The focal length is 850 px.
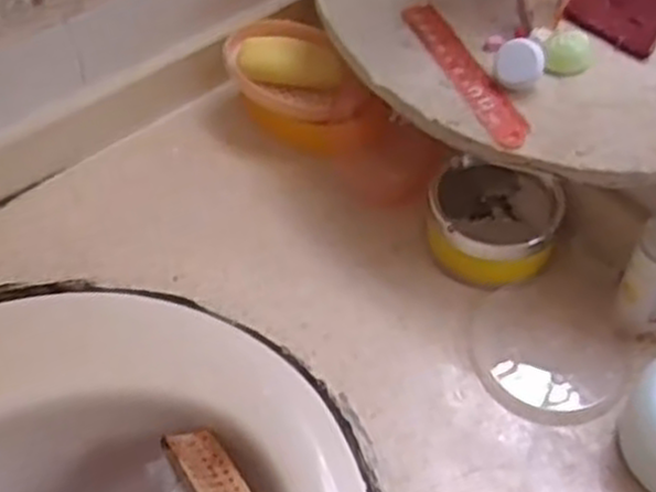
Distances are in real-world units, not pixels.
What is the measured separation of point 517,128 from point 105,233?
1.132 feet

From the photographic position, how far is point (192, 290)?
2.161 feet

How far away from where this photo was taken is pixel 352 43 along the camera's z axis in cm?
61.6

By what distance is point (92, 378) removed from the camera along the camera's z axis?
1.996 feet

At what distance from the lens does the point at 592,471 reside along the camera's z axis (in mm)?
560

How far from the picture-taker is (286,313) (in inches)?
25.36

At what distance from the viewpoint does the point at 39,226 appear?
70.3cm

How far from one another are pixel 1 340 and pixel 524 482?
380mm

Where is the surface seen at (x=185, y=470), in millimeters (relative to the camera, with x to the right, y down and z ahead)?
(-91, 142, 547)

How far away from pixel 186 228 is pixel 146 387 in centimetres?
14.4

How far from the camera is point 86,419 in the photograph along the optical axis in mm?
611

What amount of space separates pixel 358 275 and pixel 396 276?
29mm

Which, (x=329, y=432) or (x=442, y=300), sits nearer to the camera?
(x=329, y=432)

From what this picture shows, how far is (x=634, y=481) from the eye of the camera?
0.55 m

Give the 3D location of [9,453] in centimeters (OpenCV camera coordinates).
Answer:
(-22.7, 14.7, 61.2)

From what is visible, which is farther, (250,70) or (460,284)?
(250,70)

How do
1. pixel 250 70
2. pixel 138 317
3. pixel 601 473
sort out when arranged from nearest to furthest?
pixel 601 473 → pixel 138 317 → pixel 250 70

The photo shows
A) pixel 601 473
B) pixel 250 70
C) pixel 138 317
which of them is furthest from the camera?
pixel 250 70

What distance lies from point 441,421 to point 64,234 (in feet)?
1.12

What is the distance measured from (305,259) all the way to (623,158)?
0.25 meters

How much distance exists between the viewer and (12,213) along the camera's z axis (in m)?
0.71

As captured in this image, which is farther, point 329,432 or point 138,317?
point 138,317

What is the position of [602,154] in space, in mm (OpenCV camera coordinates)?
(176, -59, 545)
